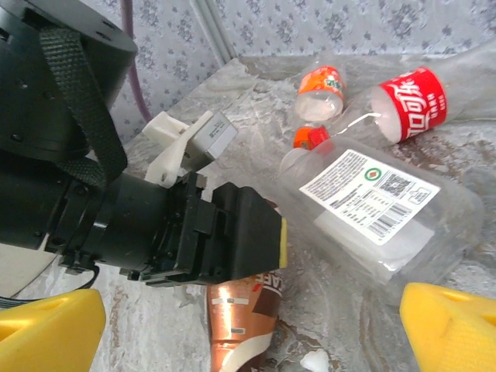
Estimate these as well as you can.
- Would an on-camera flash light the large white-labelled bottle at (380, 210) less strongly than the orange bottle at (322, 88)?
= no
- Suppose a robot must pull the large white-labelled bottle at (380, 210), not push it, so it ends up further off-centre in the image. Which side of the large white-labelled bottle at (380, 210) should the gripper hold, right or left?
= right
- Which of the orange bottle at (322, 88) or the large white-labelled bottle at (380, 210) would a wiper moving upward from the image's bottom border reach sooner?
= the large white-labelled bottle
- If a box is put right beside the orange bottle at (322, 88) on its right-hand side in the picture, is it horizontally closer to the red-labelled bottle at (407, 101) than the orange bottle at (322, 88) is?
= yes
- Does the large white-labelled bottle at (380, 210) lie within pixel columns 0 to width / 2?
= no
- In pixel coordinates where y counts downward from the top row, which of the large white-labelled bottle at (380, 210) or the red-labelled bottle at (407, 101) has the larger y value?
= the large white-labelled bottle
